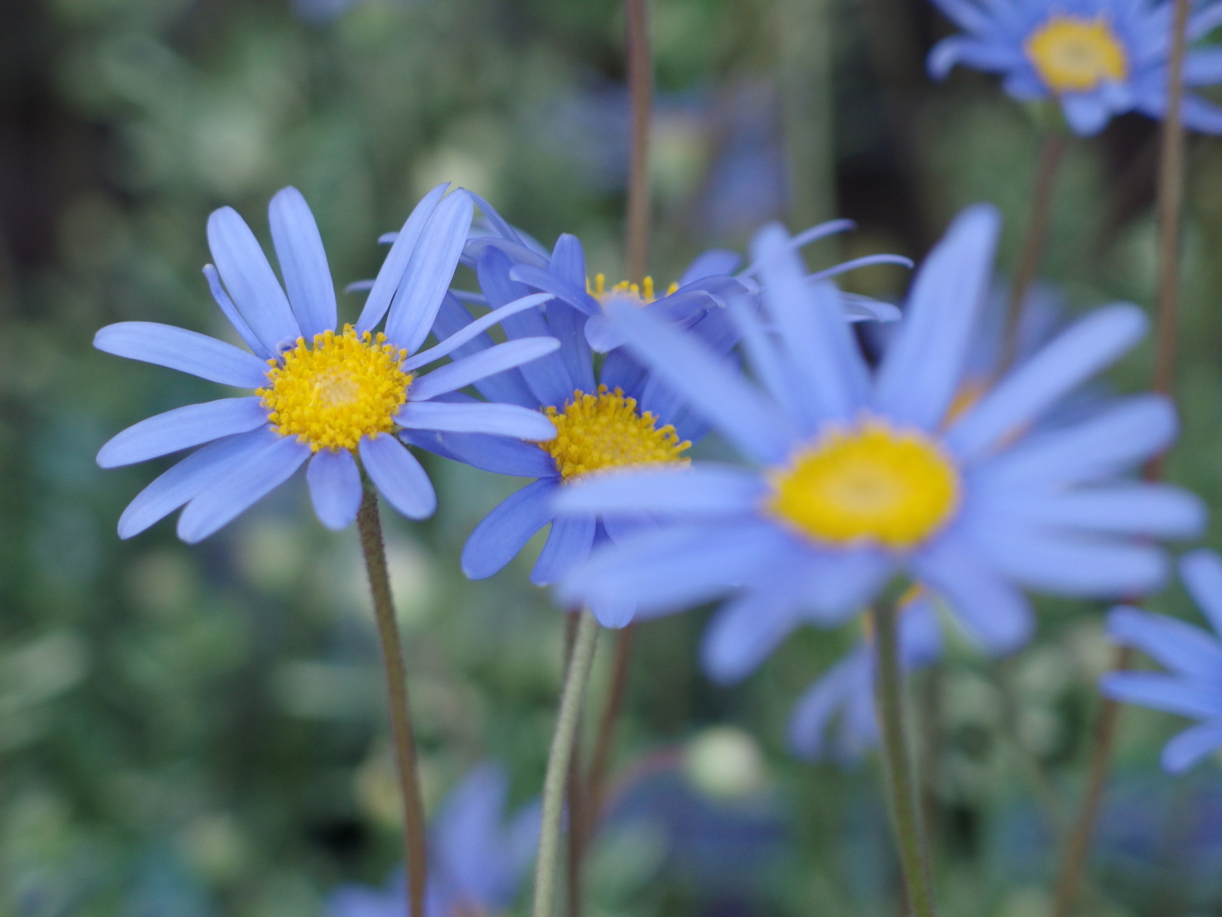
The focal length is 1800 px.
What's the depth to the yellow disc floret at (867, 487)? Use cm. ~8.8 centimeters
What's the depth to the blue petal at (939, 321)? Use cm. ~9.2 centimeters
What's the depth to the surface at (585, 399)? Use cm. ~10.8 centimeters
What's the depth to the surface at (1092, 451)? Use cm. ~8.4 centimeters
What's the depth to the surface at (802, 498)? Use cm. ~8.8 centimeters
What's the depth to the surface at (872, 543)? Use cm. ~8.5 centimeters
